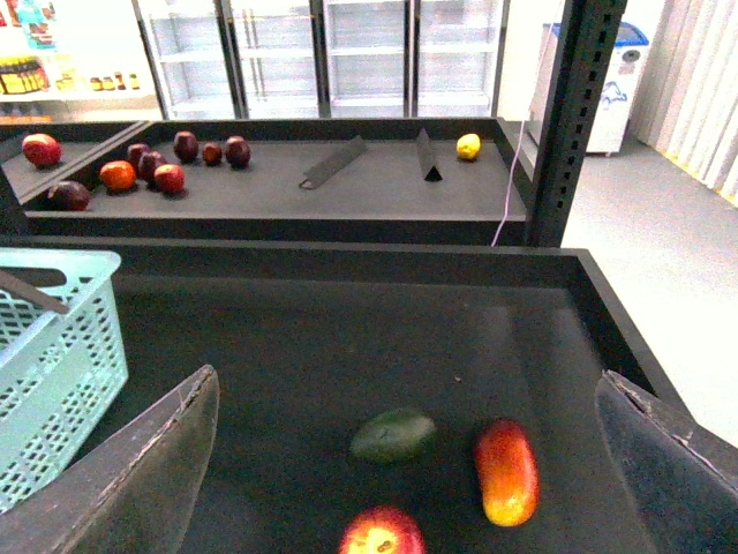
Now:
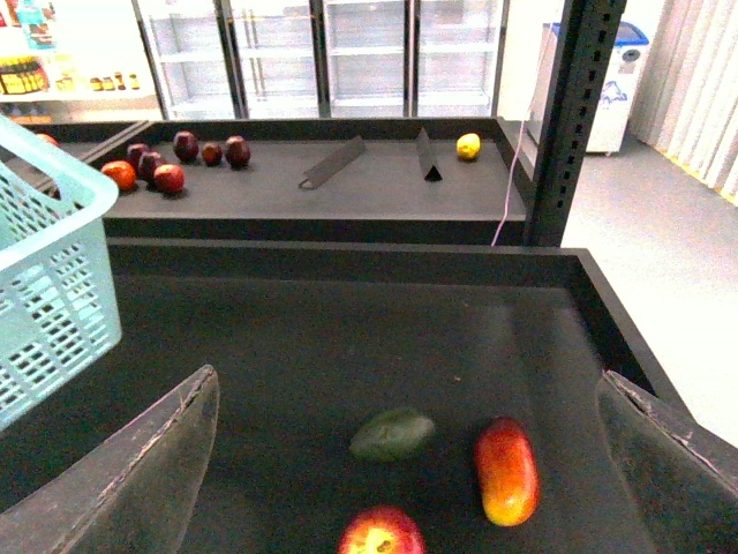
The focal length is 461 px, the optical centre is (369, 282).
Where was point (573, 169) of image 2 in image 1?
[573, 169]
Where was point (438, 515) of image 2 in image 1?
[439, 515]
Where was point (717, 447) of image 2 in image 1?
on the gripper
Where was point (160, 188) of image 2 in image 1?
[160, 188]
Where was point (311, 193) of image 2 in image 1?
[312, 193]
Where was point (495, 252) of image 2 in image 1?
[495, 252]
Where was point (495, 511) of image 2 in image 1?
[495, 512]
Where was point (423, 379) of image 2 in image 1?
[424, 379]
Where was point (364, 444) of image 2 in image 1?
[365, 445]
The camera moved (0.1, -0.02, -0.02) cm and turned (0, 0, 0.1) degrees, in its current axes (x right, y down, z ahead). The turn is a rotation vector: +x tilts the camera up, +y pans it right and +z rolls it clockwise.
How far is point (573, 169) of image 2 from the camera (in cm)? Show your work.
Match in image 1: (573, 169)
Lens distortion: small
Without the rotation = (573, 169) rotated by (0, 0, -0.1) degrees = (573, 169)
Parallax in x = 573 - 573 = 0 px, too small to triangulate
Depth ~ 71.5 cm
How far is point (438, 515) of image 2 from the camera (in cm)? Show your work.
Match in image 1: (439, 515)
Lens distortion: small
Without the rotation = (439, 515) rotated by (0, 0, -0.1) degrees = (439, 515)
Parallax in x = 439 - 438 = 1 px, too small to triangulate
Depth ~ 46.6 cm
